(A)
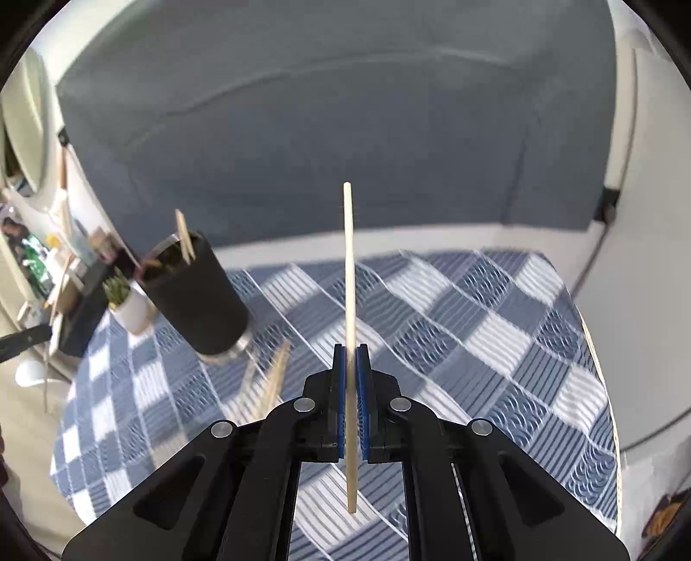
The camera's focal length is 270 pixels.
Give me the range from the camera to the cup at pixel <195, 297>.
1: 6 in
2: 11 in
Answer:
2
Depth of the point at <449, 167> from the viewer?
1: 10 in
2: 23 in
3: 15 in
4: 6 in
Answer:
3
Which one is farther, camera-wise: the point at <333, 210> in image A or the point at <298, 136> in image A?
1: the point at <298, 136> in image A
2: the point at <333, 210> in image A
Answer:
2
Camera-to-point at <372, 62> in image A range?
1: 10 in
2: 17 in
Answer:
1
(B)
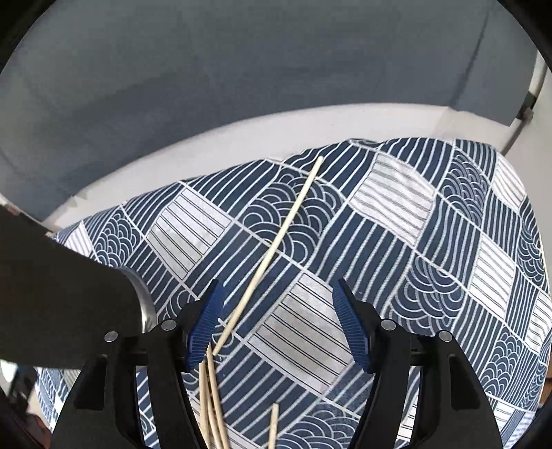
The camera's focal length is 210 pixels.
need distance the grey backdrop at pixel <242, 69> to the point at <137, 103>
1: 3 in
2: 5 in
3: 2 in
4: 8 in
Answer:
2
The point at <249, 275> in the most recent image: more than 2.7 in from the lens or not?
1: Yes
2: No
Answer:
1
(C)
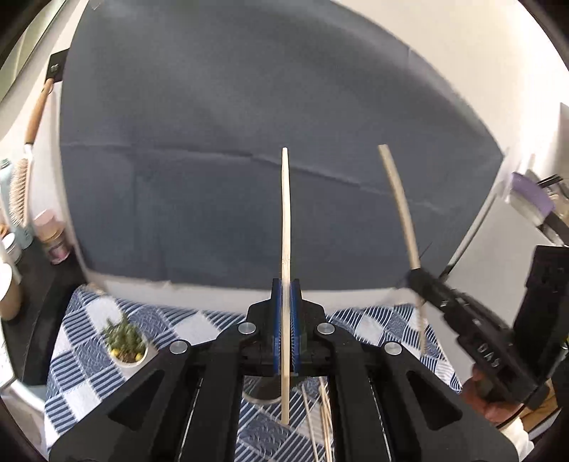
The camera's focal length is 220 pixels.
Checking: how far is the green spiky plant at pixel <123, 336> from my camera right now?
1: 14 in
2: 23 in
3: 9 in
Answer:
3
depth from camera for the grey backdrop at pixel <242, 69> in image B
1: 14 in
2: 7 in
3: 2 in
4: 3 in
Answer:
2
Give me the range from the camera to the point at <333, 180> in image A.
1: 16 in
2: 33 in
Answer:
1
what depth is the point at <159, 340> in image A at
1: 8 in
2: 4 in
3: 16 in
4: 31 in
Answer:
3
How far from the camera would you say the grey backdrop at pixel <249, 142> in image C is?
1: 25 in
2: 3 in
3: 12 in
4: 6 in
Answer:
3
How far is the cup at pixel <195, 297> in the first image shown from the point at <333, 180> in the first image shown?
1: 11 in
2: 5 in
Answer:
1
